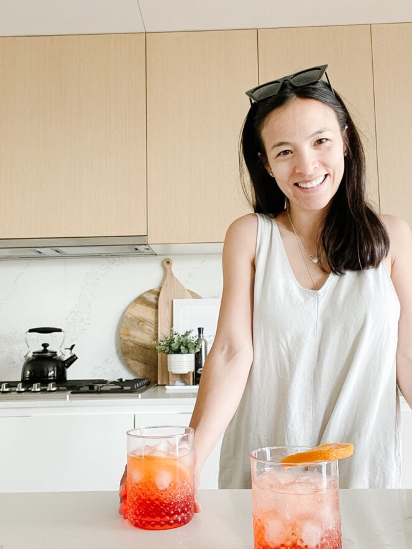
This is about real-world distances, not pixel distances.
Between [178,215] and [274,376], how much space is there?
1548 mm

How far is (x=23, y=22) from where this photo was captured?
8.56ft

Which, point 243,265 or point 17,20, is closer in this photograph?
point 243,265

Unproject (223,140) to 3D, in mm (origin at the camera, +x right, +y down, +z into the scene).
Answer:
(78, -607, 2630)

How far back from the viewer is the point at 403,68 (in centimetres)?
262

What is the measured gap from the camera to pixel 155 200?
2602 millimetres

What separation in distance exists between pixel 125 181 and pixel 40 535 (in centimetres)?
210

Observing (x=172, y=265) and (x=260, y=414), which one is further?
(x=172, y=265)

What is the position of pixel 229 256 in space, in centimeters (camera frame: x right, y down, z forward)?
(5, -4, 119)

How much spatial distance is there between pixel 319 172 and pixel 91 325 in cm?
203

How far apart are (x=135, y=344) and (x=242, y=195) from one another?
0.90m

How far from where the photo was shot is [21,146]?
266 cm

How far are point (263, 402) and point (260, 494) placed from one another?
592 millimetres

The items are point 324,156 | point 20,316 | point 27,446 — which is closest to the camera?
point 324,156

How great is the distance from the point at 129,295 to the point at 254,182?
175cm

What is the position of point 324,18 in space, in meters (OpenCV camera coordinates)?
(0.53, -1.14, 2.60)

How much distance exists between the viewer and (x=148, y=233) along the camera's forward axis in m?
2.58

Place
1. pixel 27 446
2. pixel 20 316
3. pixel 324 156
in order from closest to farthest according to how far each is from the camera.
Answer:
pixel 324 156 → pixel 27 446 → pixel 20 316

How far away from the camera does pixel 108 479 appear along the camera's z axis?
224 centimetres

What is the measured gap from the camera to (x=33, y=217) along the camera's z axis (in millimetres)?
2620

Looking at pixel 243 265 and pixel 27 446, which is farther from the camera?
pixel 27 446

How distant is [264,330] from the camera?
3.74ft

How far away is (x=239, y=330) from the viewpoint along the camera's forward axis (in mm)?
1122
